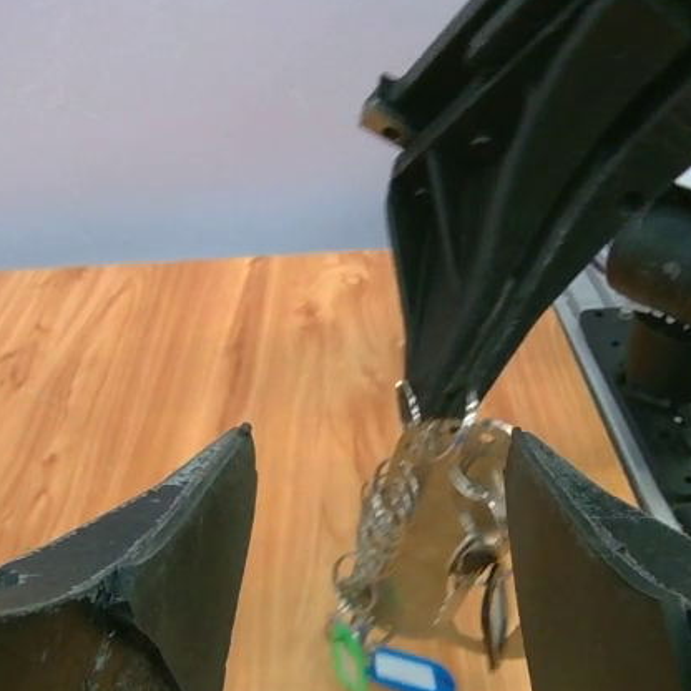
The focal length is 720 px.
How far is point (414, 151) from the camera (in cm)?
21.9
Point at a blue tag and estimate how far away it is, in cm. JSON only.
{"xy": [407, 673], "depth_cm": 33.2}
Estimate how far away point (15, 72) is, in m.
0.639
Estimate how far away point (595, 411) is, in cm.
49.5
